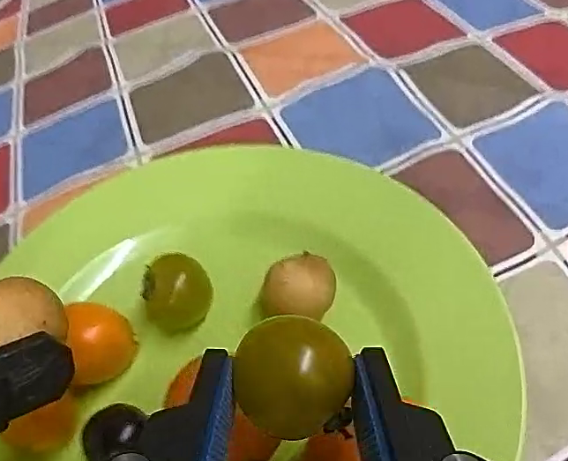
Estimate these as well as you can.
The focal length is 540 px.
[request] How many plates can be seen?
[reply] One plate.
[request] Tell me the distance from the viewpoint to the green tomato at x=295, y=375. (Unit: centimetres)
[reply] 11 centimeters
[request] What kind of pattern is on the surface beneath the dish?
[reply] Multicoloured checks with white lines.
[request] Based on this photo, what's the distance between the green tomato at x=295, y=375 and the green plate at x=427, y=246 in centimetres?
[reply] 11 centimeters
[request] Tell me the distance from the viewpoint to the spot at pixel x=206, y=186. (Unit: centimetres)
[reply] 24 centimeters
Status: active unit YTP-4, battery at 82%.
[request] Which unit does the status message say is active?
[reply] The active unit is YTP-4.
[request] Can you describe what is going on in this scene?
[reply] A gripper is holding a small, round, olive-green fruit that looks like a tomato. Below it is a plate with more small round produce in orange, green, tan and dark colours. The plate sits on a surface with a colourful checked pattern.
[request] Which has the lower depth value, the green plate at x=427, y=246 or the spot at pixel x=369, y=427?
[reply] The spot at pixel x=369, y=427
